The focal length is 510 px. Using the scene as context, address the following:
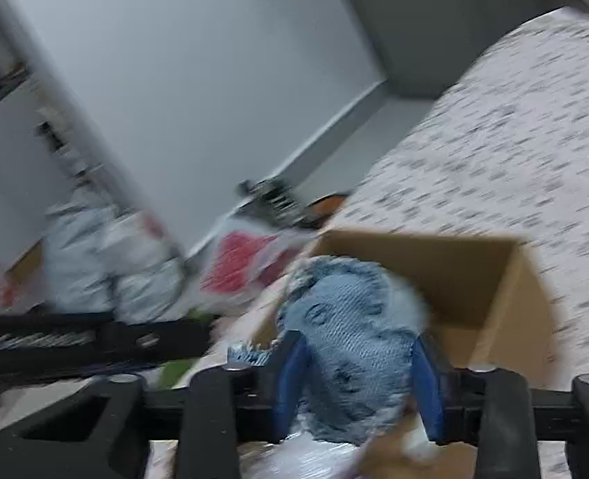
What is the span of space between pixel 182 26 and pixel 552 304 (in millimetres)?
1281

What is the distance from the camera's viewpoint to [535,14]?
1122mm

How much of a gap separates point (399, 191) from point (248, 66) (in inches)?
42.10

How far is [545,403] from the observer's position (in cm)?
8.6

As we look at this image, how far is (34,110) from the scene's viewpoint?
7.144 feet

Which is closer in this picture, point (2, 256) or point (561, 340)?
point (561, 340)

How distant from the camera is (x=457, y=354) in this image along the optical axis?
333 mm

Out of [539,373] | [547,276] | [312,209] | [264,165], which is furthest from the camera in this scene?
[264,165]

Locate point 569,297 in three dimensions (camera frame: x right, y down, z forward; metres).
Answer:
(0.185, 0.041, 0.315)

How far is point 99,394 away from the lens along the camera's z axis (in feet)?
0.284

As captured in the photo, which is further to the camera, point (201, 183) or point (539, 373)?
point (201, 183)

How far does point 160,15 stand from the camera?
1.256 m

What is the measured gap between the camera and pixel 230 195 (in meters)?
1.511

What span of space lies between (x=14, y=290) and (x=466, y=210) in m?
2.272

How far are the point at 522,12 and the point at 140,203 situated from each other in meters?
1.148

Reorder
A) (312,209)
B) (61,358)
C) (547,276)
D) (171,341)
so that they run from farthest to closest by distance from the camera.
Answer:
(312,209), (547,276), (171,341), (61,358)

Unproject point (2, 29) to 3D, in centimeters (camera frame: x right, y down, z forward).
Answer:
(-150.0, -101.7, 214.5)

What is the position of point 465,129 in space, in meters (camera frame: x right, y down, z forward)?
(0.181, -0.118, 0.522)

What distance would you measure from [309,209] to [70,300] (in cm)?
78.2

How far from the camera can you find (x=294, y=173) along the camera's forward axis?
1586 mm

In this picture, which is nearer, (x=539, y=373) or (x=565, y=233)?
(x=539, y=373)

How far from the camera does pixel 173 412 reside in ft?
0.296

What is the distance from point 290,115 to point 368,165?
0.950 ft
